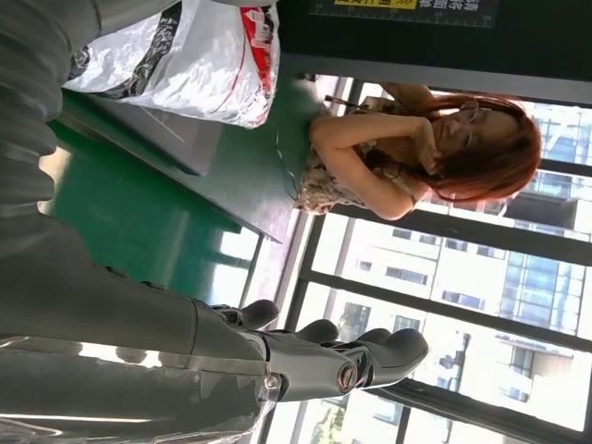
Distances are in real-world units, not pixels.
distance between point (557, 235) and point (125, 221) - 2.13 m
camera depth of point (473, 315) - 2.04 m
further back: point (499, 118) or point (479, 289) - point (479, 289)
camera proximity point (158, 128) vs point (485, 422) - point (158, 128)
